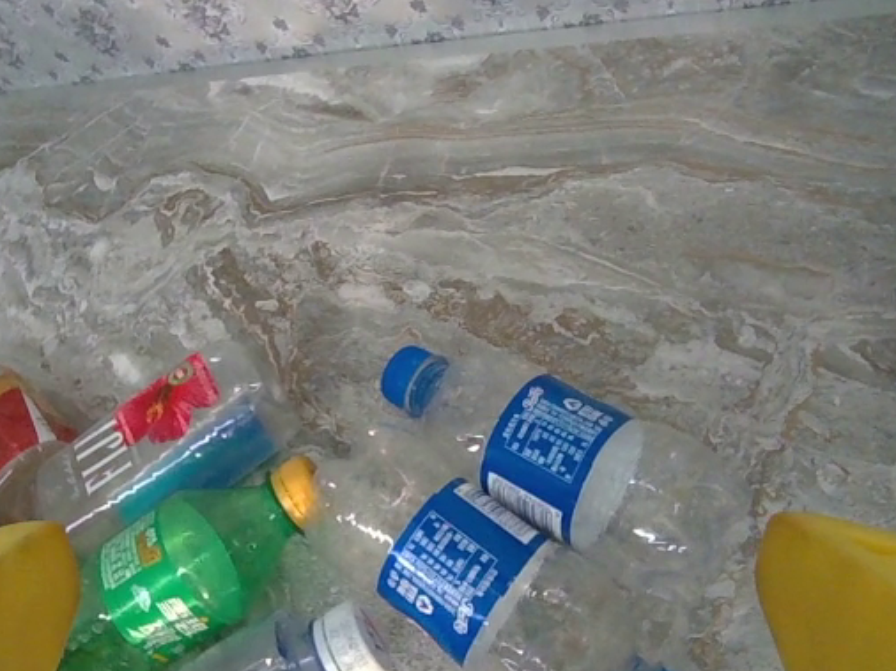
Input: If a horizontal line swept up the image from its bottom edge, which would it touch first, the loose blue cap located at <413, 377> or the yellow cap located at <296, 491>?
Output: the yellow cap
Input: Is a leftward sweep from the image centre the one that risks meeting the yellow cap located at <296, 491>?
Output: yes
